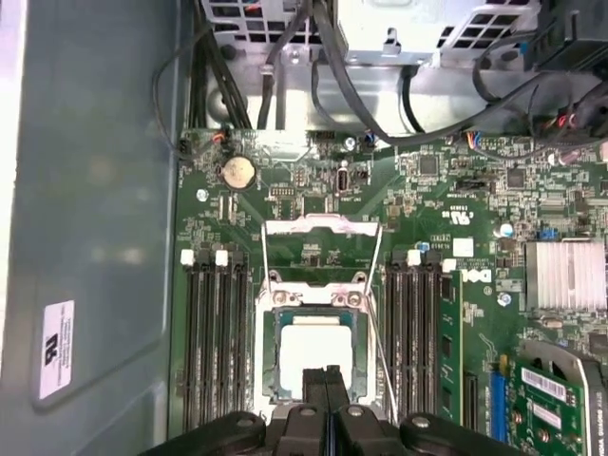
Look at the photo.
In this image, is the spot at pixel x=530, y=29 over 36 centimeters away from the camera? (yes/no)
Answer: No.
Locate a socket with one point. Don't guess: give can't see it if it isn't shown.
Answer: x=275, y=370
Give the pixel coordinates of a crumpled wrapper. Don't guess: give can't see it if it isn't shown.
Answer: can't see it
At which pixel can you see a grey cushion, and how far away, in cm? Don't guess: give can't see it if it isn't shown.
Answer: can't see it
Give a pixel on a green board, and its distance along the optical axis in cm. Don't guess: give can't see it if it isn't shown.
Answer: x=284, y=190, 24 centimeters
